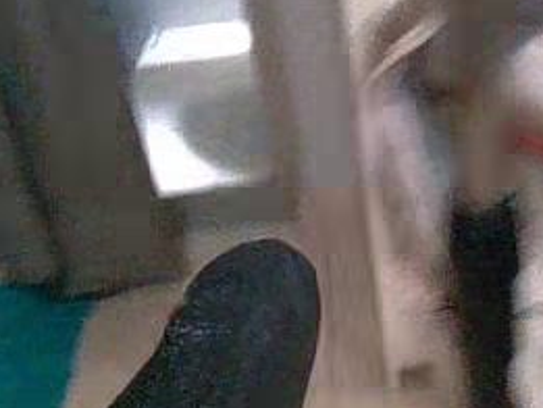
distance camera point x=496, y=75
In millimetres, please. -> I'd estimate 265 millimetres.
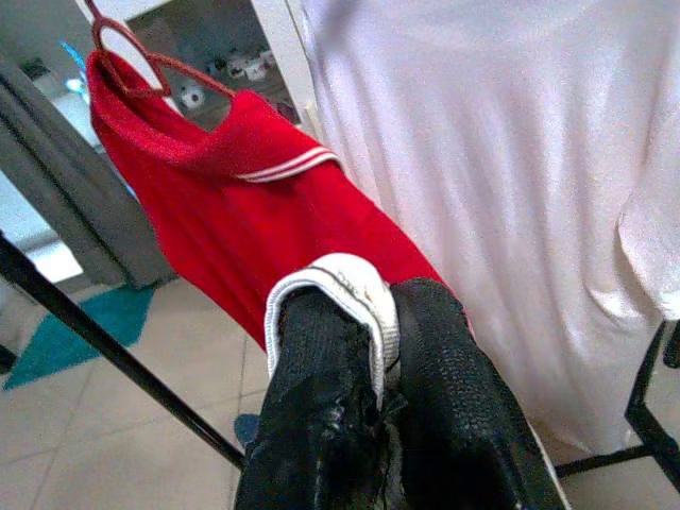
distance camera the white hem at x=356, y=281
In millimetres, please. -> I'd estimate 75 millimetres.
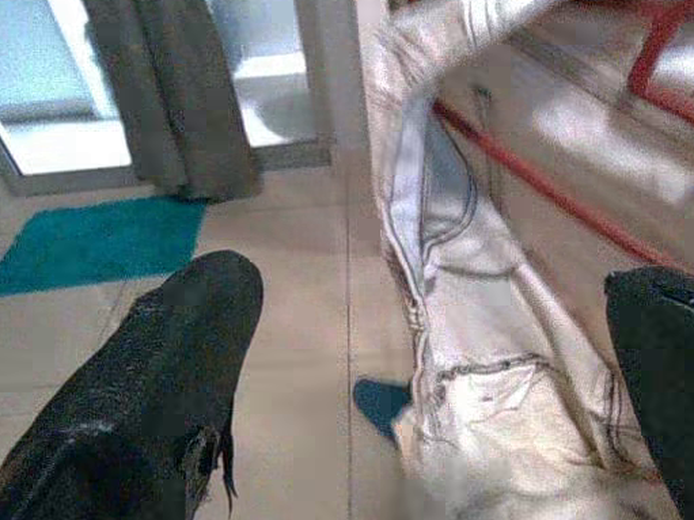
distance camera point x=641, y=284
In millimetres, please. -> I'd estimate 86 millimetres.
